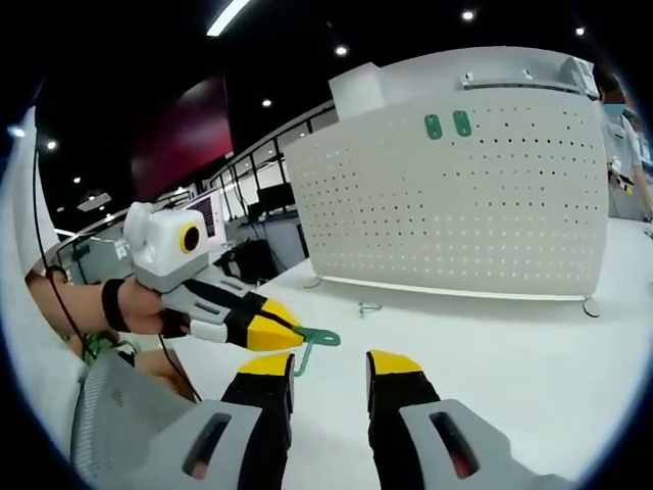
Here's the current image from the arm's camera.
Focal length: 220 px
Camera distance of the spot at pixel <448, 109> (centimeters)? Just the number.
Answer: 25.5
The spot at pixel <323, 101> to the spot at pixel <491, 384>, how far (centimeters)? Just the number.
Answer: 423.8
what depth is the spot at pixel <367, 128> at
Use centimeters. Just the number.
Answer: 35.6
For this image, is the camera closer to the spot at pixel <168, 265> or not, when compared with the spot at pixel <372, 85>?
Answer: Yep.
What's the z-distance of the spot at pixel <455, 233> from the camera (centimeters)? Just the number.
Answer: 33.6
